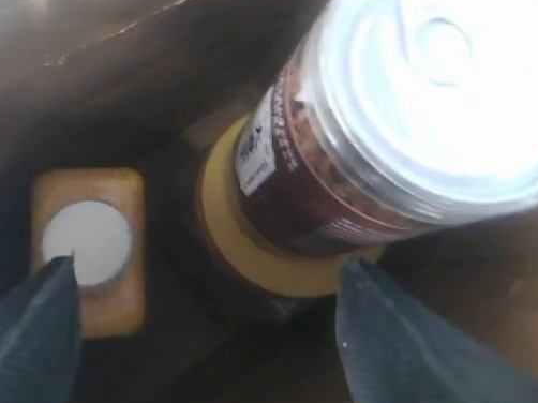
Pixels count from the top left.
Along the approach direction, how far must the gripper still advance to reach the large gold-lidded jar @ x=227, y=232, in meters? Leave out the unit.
0.104
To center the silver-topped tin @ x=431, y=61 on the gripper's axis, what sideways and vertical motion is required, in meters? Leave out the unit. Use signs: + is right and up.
0.055, 0.047
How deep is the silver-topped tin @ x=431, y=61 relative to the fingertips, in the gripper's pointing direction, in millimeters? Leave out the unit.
32
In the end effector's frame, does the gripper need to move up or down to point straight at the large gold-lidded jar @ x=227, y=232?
down
